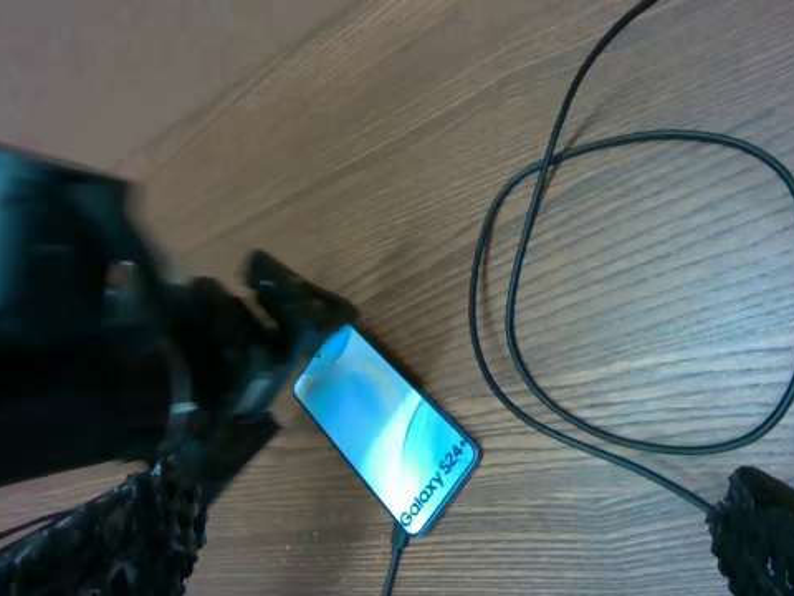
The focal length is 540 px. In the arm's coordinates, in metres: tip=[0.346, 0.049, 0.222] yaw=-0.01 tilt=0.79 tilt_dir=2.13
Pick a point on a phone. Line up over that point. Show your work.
Phone: pixel (407, 449)
Going straight down, the gripper lands at: (669, 437)
Gap right in the image: about -0.168 m
Gap up in the image: about -0.012 m
Image right, in the arm's axes = (cos(yaw), sin(yaw)) = (cos(-0.01), sin(-0.01)) = (1.000, -0.010)
Image up, in the arm's axes = (-sin(yaw), cos(yaw)) = (0.010, 1.000)
Move = gap right * image right + gap up * image up = -0.168 * (1.000, -0.010) + (-0.012) * (0.010, 1.000) = (-0.168, -0.010) m
New position = tip + move = (0.346, 0.049) + (-0.168, -0.010) = (0.178, 0.039) m
Distance to move = sqrt((-0.168)^2 + (-0.010)^2) = 0.168 m
Already lined up (within 0.02 m)? 0.168 >= 0.02, so no
